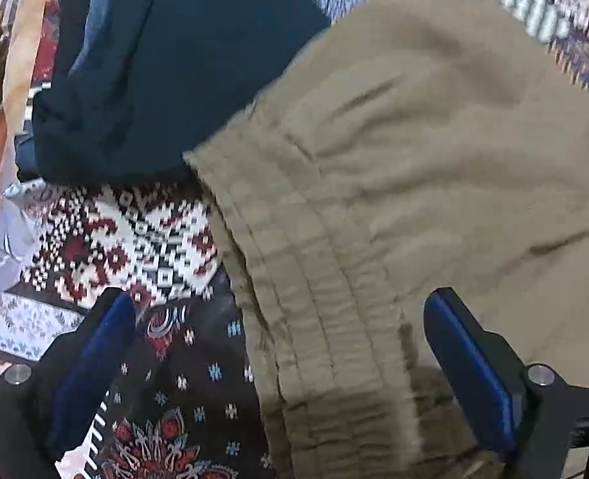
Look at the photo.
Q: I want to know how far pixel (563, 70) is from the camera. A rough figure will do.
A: Looks like 13 in.
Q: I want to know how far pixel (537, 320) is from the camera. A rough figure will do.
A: Looks like 5 in.
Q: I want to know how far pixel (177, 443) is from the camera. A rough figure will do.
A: Looks like 6 in.
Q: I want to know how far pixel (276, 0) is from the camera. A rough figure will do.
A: Looks like 13 in.
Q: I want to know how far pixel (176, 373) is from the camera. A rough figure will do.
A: Looks like 7 in.
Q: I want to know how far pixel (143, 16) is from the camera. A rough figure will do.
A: Looks like 11 in.
